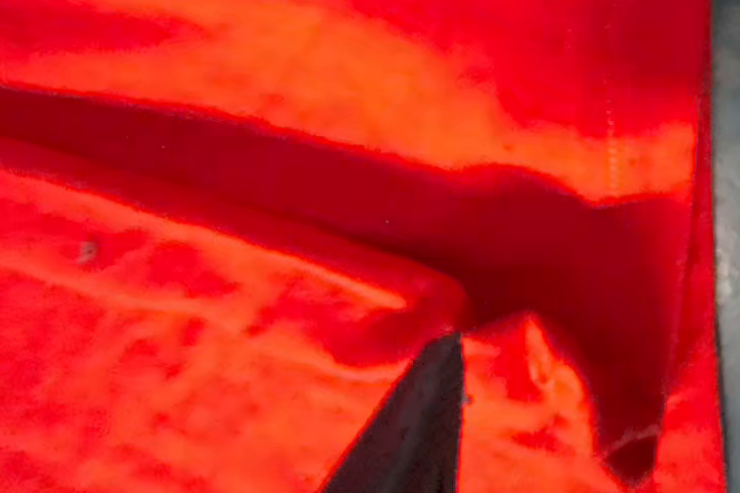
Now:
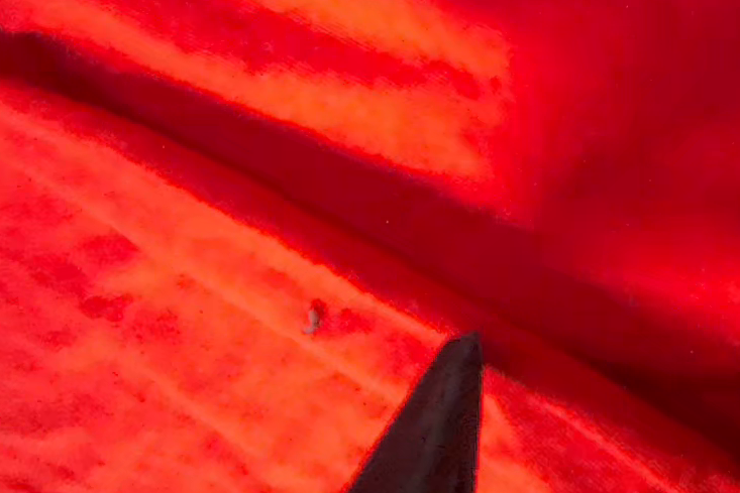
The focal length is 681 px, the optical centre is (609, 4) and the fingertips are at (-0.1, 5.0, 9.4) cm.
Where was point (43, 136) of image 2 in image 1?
out of view
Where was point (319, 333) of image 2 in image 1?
[94, 262]
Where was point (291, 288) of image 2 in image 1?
[69, 229]
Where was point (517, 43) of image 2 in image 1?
out of view
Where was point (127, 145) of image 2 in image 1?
out of view
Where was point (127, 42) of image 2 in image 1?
out of view
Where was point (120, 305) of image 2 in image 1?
out of view
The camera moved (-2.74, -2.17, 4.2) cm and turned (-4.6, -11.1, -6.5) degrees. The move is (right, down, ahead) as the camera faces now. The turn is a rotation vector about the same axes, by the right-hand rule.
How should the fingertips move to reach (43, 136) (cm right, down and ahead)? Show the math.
Same point in image 1: out of view, so can't triangulate
Depth ≈ 12.4 cm
Right of the camera = (x - centre x) * depth / focal length = (43 - 609) * 12.4 / 681 = -10.3 cm
Down from the camera = (y - centre y) * depth / focal length = (136 - 4) * 12.4 / 681 = 2.4 cm
From the fingertips = (right, down, depth) - fingertips = (-10.3, 2.4, 12.4) - (-0.1, 5.0, 9.4) = (-10.2, -2.6, 3.0) cm
Between the fingers? no
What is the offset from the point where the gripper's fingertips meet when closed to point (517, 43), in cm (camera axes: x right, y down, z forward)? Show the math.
Same point in image 1: out of view, so can't triangulate
Depth ≈ 9.1 cm
Right of the camera = (x - centre x) * depth / focal length = (517 - 609) * 9.1 / 681 = -1.2 cm
Down from the camera = (y - centre y) * depth / focal length = (43 - 4) * 9.1 / 681 = 0.5 cm
From the fingertips = (right, down, depth) - fingertips = (-1.2, 0.5, 9.1) - (-0.1, 5.0, 9.4) = (-1.1, -4.5, -0.3) cm
Between the fingers? no
